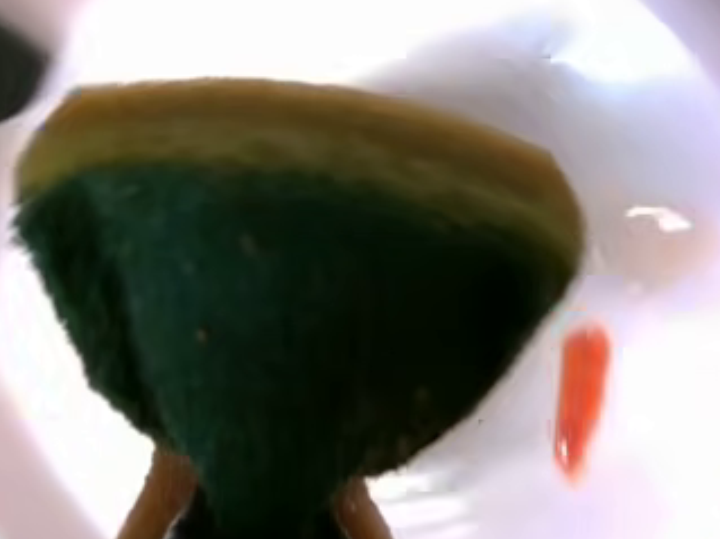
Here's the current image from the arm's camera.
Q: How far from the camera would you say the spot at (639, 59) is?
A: 5.2 inches
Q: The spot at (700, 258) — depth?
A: 5.4 inches
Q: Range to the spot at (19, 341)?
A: 6.3 inches
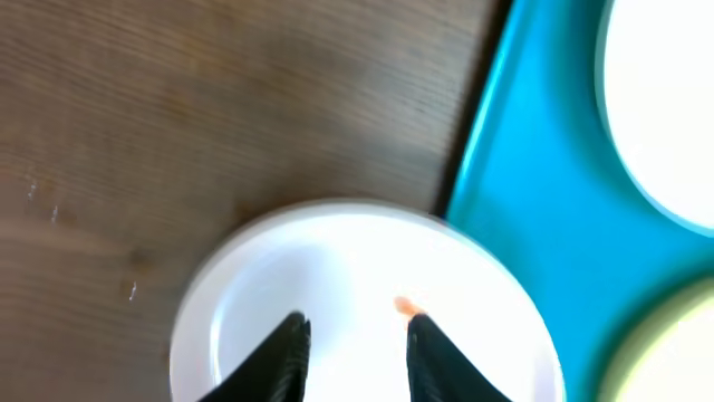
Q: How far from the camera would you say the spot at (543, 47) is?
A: 6.7 inches
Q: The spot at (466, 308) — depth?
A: 7.3 inches
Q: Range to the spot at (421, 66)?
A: 6.8 inches
